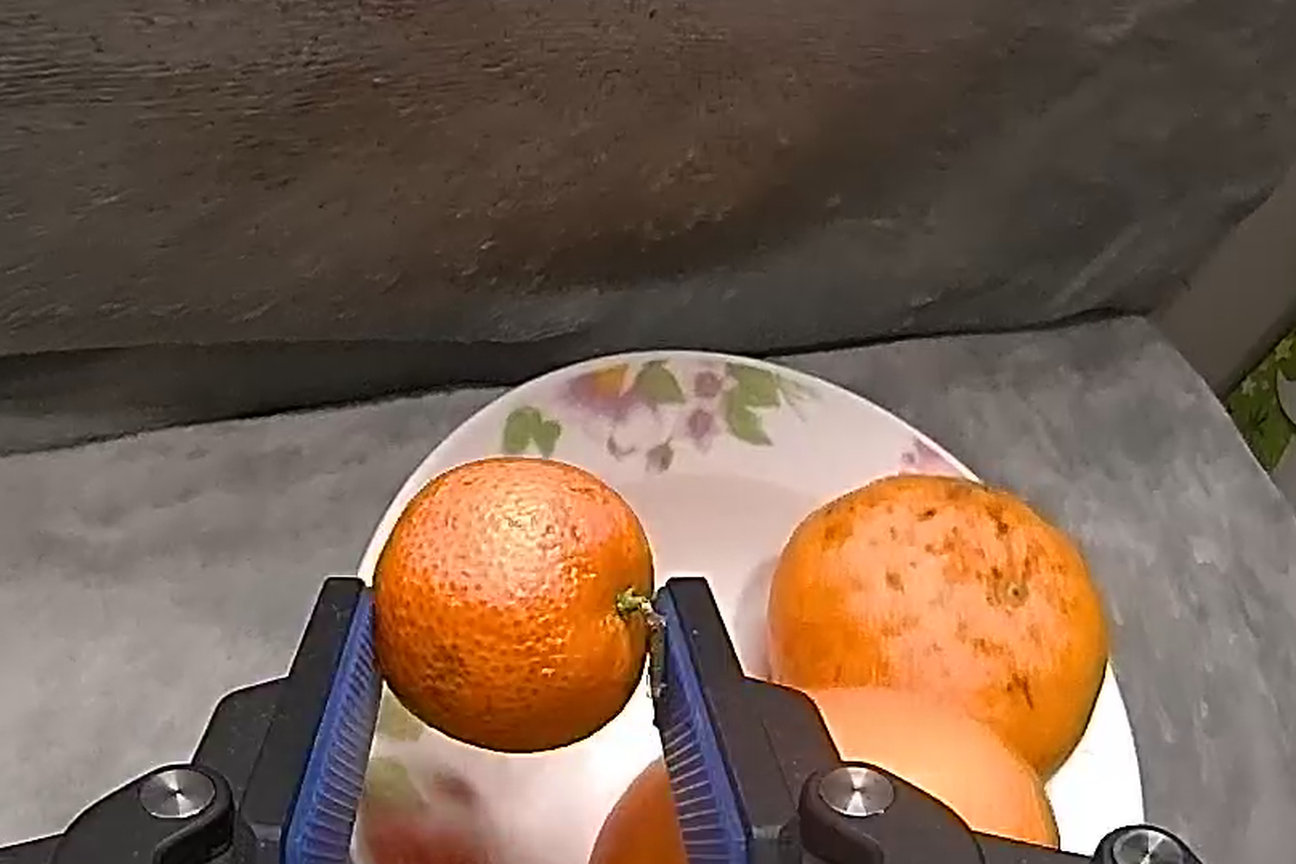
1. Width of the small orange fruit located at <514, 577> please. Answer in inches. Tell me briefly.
Close to 1.3 in.
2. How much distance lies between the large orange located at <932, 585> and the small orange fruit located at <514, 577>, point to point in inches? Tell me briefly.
Roughly 3.7 in.
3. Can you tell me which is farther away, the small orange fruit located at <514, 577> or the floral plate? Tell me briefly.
Farther: the floral plate
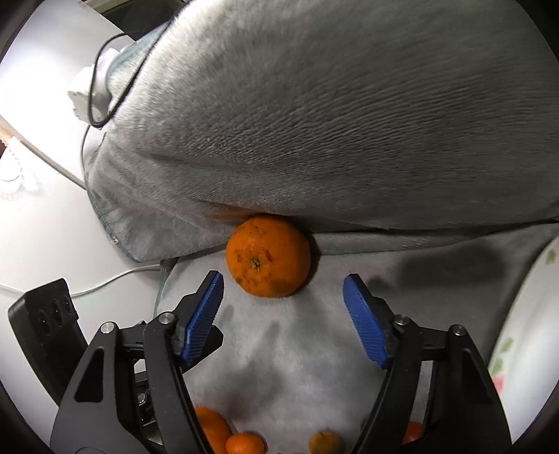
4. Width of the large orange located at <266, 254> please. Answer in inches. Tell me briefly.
Close to 2.8 in.
